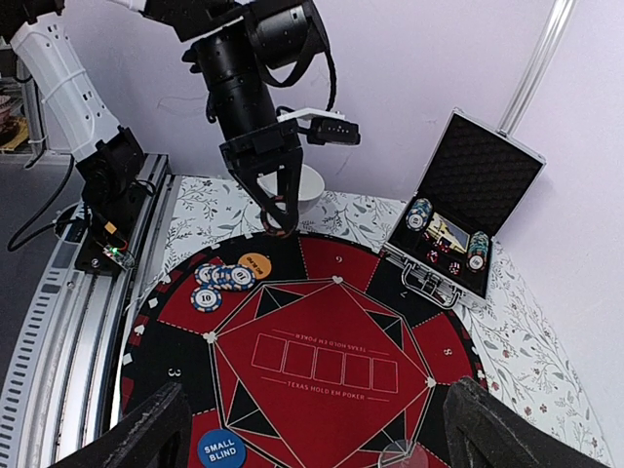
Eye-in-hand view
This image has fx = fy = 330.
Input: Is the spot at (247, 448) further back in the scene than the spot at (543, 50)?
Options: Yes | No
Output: No
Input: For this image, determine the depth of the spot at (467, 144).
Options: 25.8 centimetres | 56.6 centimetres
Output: 56.6 centimetres
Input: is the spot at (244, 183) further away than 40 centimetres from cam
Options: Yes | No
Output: No
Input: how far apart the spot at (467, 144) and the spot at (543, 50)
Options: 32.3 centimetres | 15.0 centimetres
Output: 32.3 centimetres
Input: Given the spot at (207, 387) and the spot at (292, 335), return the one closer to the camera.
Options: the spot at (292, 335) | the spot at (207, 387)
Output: the spot at (207, 387)
